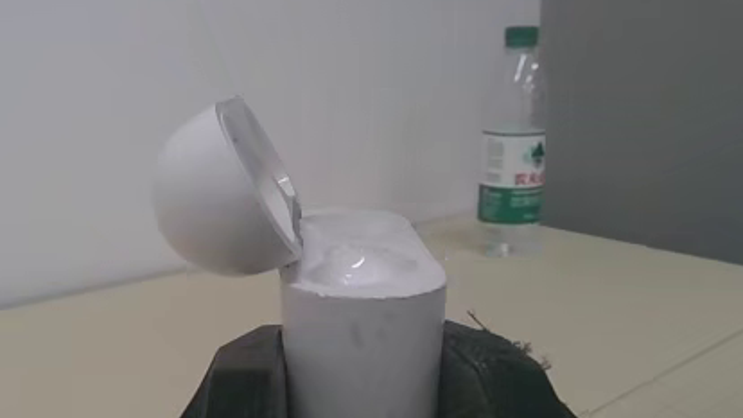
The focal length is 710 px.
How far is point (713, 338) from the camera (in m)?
0.501
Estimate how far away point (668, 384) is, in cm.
43.1
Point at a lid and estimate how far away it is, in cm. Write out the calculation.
Position in the image: (227, 209)
Endpoints: (185, 125), (258, 271)
Apparent size = √((258 - 185)² + (271 - 125)²) = 163 px
Real size ≈ 1.9 cm
Distance from the camera = focal length · real size / apparent size = 710 · 1.9 / 163 = 8.3 cm
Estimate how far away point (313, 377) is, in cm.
8.4
